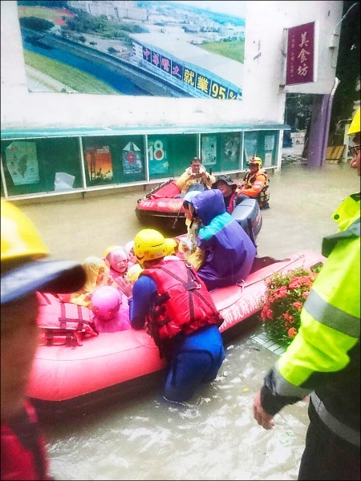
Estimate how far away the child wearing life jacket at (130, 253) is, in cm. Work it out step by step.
Opposite edges: (128, 241), (132, 265)
True size ≈ 26.5 cm
Size in pixels = √((132 - 128)² + (265 - 241)²) = 24 px
Focal length ≈ 350 px
Distance = focal length × true size / size in pixels = 350 × 26.5 / 24 = 386.5 cm
